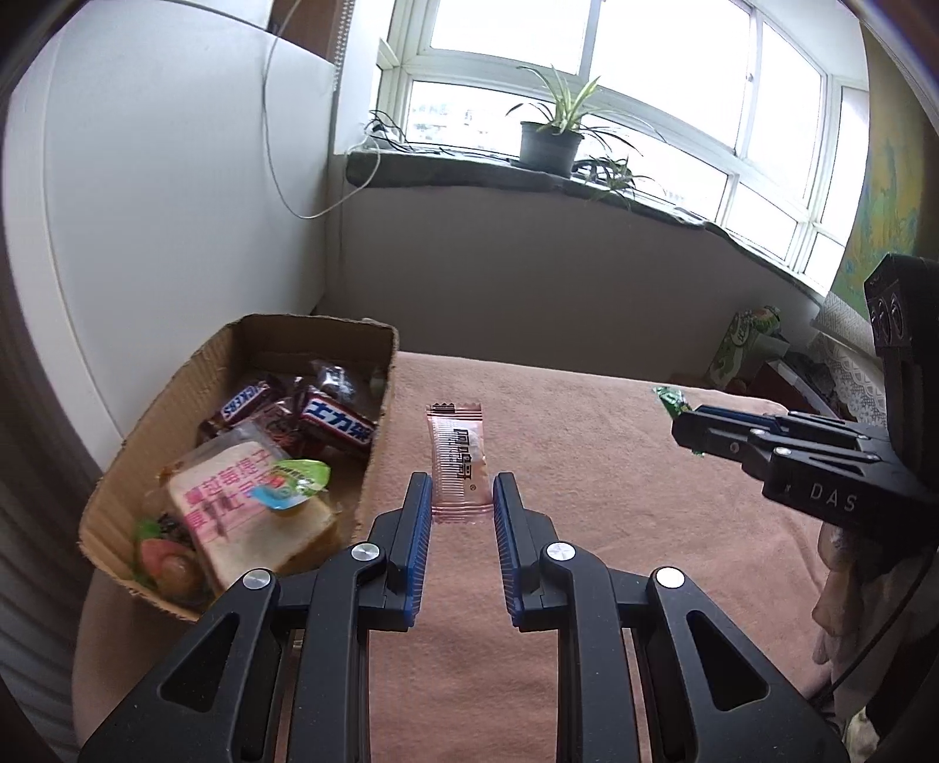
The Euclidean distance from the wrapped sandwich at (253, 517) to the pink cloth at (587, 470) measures 10.1in.
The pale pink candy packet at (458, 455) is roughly 0.8in across.
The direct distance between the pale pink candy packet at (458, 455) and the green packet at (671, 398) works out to 4.8in.
